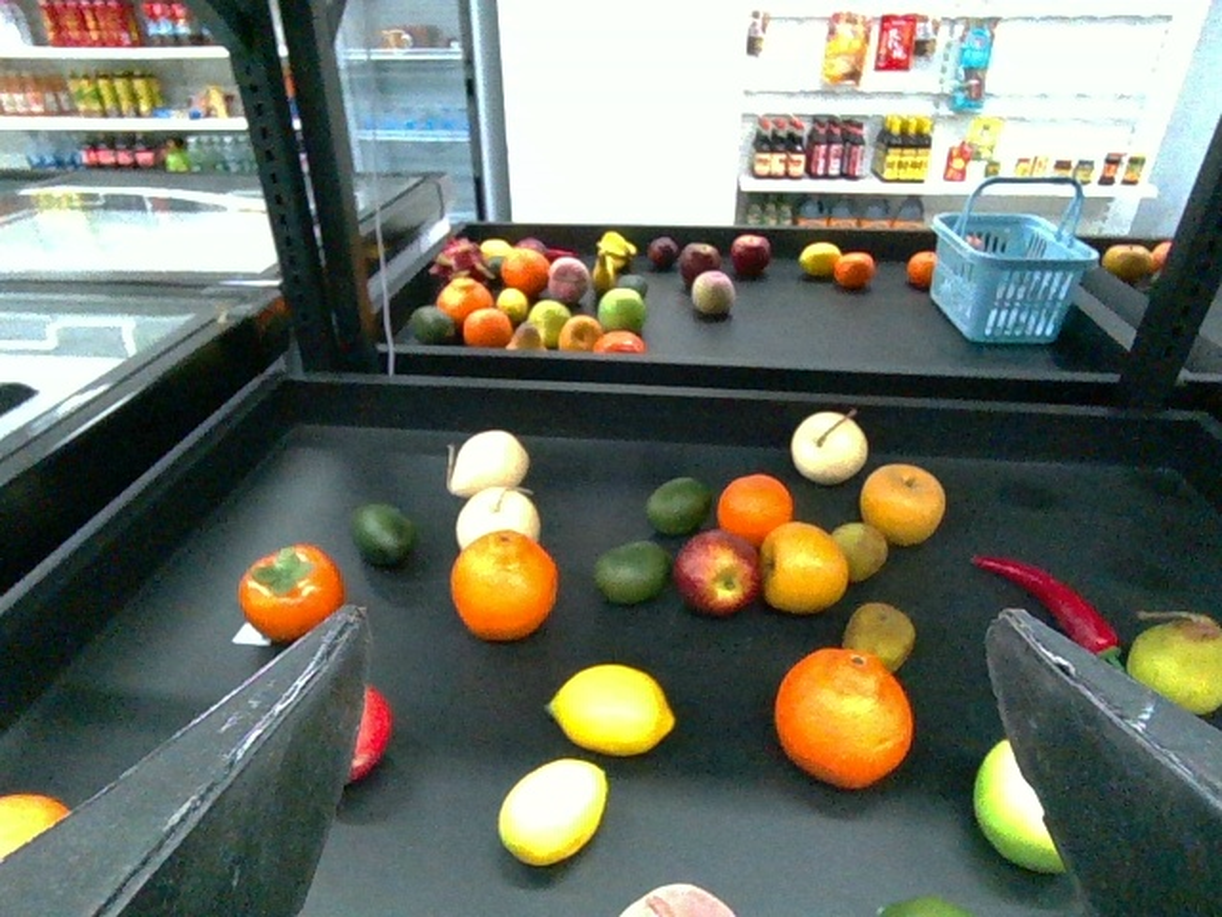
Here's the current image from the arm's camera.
Prompt: depth from camera for the yellow lemon
Response: 57.4cm, roughly.

Prompt: Of the red chilli and the rounder orange, which one is farther from the camera?
Response: The red chilli is further.

Prompt: What's the yellow lemon's width?
Response: I'd estimate 7.9cm.

Prompt: Measure how far the red chilli at (1049,602) and the yellow lemon at (611,709) are from each other.
Response: That's roughly 43.7cm.

